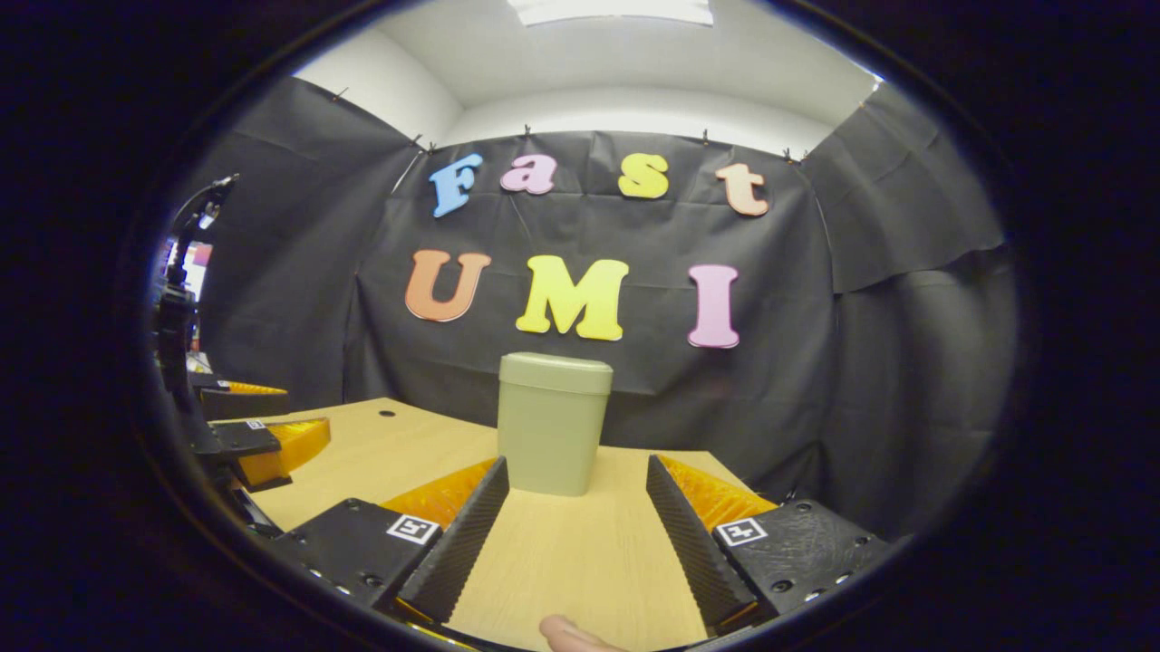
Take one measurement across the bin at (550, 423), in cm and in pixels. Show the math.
Real size: about 18.5 cm
Edge pixels: (497, 418), (601, 432)
Apparent size = sqrt((601 - 497)^2 + (432 - 418)^2) = 105 px
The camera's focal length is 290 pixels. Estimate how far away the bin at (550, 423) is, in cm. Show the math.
Depth = focal length * real size / apparent size = 290 * 18.5 / 105 = 51.1 cm
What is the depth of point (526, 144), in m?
1.016
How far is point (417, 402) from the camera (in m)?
0.871
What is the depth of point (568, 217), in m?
0.967
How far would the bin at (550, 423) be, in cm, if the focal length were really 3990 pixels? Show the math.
Depth = focal length * real size / apparent size = 3990 * 18.5 / 105 = 703.0 cm
